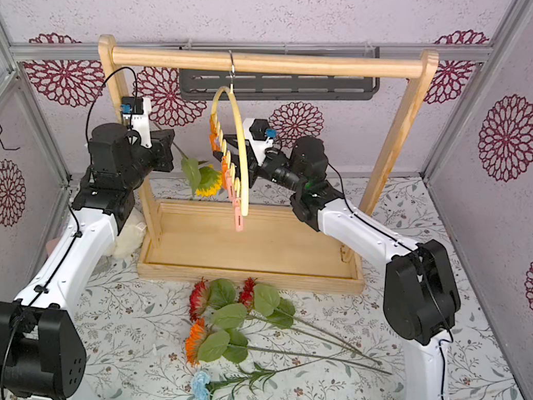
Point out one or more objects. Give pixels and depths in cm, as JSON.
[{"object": "blue artificial flower", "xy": [202, 386], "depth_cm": 78.7}, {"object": "orange artificial flower", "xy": [203, 344], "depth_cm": 82.1}]
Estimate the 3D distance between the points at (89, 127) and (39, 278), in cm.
74.4
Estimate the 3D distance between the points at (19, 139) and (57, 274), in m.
0.722
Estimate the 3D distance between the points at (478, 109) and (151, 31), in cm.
88.9
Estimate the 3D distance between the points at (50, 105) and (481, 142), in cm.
118.7
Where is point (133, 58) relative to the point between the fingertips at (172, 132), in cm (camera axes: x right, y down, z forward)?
-3.8, -9.0, -16.9
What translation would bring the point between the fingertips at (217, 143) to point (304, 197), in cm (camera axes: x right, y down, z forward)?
16.5, 11.6, -8.0
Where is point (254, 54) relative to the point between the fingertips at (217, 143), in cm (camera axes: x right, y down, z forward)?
6.6, -11.2, -17.8
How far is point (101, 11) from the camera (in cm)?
88.8
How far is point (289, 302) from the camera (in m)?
0.958
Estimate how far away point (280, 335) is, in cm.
90.8
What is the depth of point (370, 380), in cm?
84.4
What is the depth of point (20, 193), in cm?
104.1
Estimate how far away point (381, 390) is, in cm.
83.1
